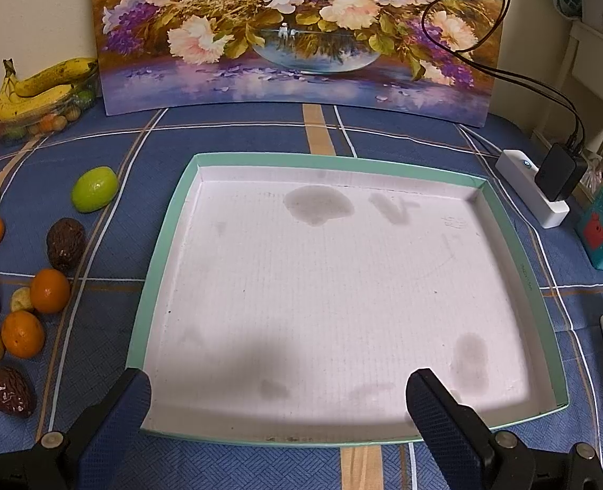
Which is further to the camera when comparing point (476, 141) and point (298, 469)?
point (476, 141)

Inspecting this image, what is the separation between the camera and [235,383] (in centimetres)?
18.2

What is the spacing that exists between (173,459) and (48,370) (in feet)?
0.381

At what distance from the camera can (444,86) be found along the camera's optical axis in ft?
1.356

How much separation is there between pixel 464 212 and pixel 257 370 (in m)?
0.252

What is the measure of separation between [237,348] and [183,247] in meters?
0.096

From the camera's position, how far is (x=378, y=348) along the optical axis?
0.205 metres

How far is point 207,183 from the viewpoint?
29.5 cm

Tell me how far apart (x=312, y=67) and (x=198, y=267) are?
1.054ft

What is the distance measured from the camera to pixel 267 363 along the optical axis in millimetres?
193

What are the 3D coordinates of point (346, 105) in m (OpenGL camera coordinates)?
(0.066, 0.202, -0.434)

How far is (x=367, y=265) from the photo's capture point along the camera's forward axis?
0.819 ft

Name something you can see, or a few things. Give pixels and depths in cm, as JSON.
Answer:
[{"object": "flower painting", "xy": [293, 6], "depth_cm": 34.2}, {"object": "power strip", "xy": [531, 187], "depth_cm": 32.8}]

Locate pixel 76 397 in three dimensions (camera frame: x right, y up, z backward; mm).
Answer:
(-151, -99, -161)

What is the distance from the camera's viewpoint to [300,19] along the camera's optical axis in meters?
0.354

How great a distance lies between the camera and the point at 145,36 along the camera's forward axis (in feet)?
1.119

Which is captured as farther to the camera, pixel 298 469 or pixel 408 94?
pixel 408 94

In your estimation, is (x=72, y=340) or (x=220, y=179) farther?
(x=220, y=179)
